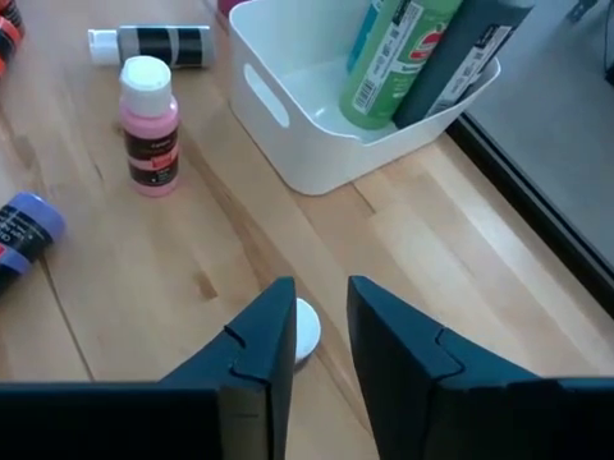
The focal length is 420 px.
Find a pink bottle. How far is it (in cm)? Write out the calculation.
Pixel: (149, 107)
Edge pixels: (122, 126), (177, 126)
Size in pixels = 177 - 122 = 55 px
Actual size: about 3.1 cm
Distance = focal length * actual size / size in pixels = 420 * 3.1 / 55 = 23.7 cm
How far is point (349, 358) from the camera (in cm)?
27.3
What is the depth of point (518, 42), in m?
2.16
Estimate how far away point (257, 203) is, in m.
0.32
